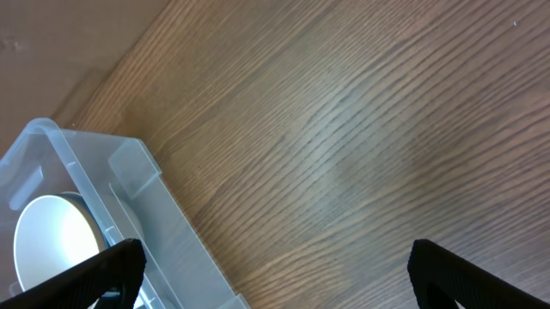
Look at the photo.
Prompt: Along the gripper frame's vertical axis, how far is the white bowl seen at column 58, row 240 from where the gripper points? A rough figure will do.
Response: Down 20 cm.

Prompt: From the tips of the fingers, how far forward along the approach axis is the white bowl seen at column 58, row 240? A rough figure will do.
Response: 23 cm.

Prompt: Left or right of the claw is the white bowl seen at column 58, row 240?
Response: Left.

